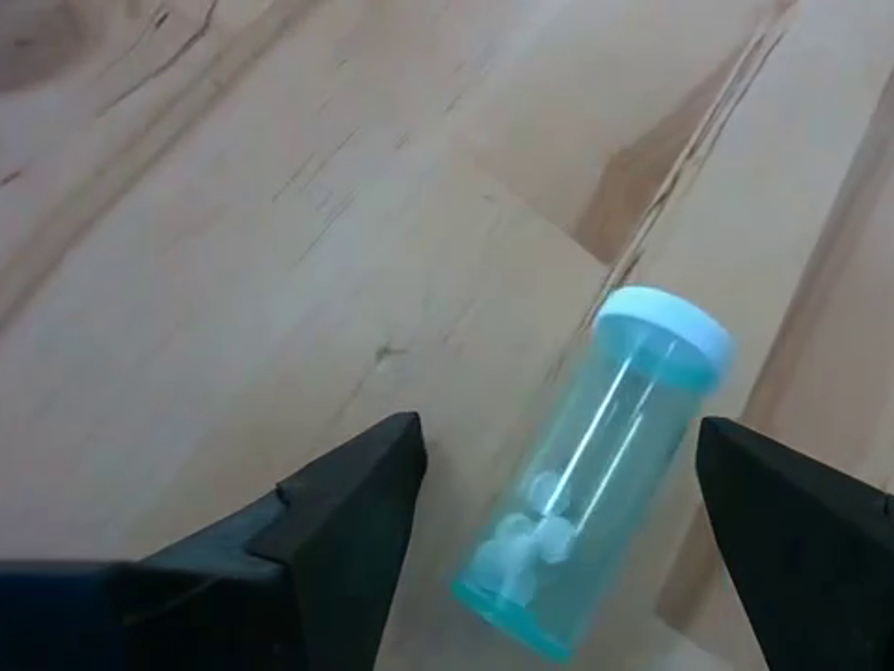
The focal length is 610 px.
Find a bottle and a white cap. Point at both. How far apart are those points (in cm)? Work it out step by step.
Bottle: pixel (541, 567), depth ≈ 10.4 cm
White cap: pixel (645, 304), depth ≈ 11.2 cm
Difference across the image ≈ 5.0 cm
Depth difference = 11.2 - 10.4 = 0.8 cm
Distance = sqrt(difference across the image^2 + depth difference^2) = sqrt(5.0^2 + 0.8^2) = 5.1 cm
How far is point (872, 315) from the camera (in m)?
0.158
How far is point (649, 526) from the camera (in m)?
0.124
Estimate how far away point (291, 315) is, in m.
0.109
